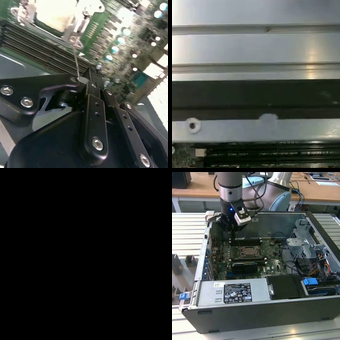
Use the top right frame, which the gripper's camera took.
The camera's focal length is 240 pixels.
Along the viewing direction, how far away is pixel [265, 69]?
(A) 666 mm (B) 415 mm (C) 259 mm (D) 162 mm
C
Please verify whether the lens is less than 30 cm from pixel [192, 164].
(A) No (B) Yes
B
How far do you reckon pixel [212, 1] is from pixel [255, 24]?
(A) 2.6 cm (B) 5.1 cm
B
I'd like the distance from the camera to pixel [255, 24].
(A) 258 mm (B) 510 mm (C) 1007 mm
A
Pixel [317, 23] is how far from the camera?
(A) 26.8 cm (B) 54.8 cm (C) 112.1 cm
A
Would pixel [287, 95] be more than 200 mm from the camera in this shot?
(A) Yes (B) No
B
